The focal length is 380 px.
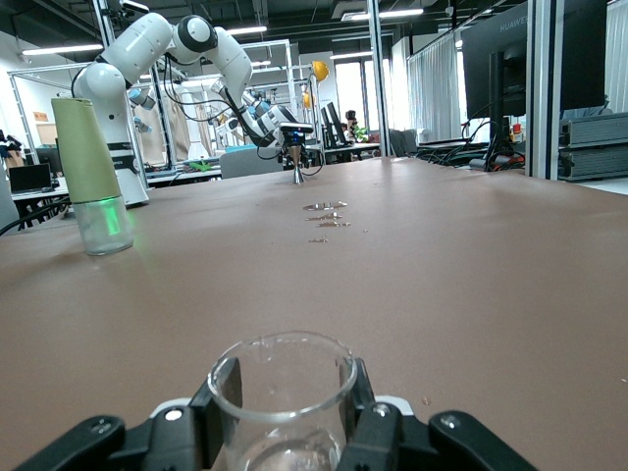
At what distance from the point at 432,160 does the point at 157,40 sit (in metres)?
1.01

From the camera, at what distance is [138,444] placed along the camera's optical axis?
0.351 feet

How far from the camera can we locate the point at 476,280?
0.33 m

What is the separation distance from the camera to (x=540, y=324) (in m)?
0.25

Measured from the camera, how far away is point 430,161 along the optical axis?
1.43 meters

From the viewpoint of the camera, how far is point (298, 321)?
0.977ft

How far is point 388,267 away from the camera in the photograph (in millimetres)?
389

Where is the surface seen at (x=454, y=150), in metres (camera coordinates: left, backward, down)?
(-0.489, -1.341, -0.306)

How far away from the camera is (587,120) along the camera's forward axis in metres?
0.73

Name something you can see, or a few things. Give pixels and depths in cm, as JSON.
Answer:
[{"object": "cup", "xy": [284, 400], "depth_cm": 15.6}]

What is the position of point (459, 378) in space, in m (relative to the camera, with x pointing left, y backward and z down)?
(-0.079, -0.208, 0.078)

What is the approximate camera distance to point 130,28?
107.9 cm

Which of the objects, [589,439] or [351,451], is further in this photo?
[589,439]

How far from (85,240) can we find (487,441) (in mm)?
634

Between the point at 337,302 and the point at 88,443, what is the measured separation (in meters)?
0.24

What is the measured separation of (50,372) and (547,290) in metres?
0.37

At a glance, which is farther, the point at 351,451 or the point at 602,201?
the point at 602,201

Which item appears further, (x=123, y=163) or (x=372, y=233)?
(x=123, y=163)
